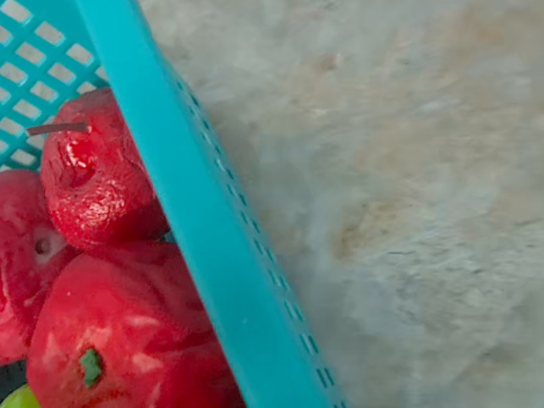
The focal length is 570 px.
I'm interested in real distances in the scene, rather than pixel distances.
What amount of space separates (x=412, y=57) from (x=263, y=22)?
6.4cm

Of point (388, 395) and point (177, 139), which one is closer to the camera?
point (177, 139)

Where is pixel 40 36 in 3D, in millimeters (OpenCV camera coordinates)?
(-84, -56, 204)

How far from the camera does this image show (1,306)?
191 mm

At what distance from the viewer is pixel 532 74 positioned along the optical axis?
0.598 feet

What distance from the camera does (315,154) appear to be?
0.699 ft

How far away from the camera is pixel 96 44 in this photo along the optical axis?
137 millimetres

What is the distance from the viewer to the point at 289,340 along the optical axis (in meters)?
0.11

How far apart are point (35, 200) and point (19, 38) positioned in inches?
2.15

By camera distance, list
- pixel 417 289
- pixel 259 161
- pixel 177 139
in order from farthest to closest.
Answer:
pixel 259 161, pixel 417 289, pixel 177 139

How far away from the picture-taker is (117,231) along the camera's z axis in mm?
184

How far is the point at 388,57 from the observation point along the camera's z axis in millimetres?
205

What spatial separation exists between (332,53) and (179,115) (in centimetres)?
10.4

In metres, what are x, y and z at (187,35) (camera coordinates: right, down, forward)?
(-0.037, -0.068, 0.248)

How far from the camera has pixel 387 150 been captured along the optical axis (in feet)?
0.66

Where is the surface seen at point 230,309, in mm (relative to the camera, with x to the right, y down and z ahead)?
(-9, 20, 116)

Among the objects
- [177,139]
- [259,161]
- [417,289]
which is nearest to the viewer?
[177,139]

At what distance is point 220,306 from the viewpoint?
0.12m

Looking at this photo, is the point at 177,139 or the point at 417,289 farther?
the point at 417,289

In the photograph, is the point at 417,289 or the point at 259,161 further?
the point at 259,161

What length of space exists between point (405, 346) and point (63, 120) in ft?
0.44

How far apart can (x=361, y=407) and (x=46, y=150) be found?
13.5 cm

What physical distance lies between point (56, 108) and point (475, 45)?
0.16 meters
